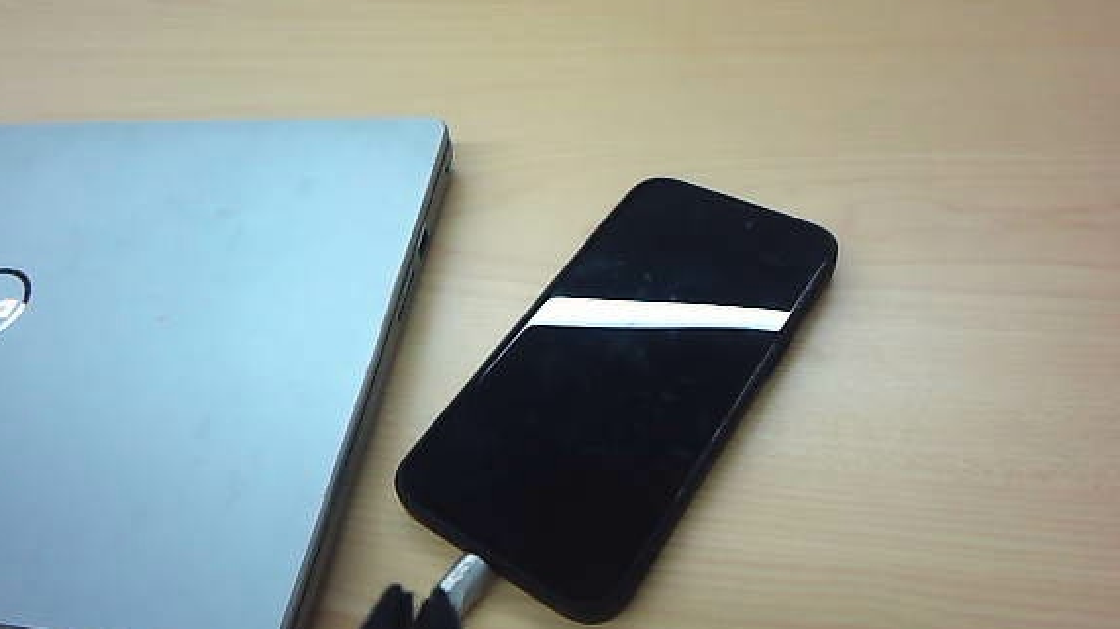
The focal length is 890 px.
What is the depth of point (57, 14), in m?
0.55
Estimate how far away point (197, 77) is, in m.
0.48
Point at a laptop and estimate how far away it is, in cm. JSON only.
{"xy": [140, 402], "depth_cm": 29.5}
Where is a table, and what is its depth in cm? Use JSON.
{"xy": [966, 30], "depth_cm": 40.6}
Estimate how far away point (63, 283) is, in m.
0.34
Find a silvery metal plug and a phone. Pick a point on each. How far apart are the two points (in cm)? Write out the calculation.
Silvery metal plug: pixel (463, 582), depth ≈ 25.0 cm
Phone: pixel (620, 390), depth ≈ 28.1 cm
Difference across the image ≈ 6.9 cm
Depth difference = 28.1 − 25.0 = 3.1 cm
Straight-line distance = √(difference across the image² + depth difference²) = √(6.9² + 3.1²) = 7.6 cm
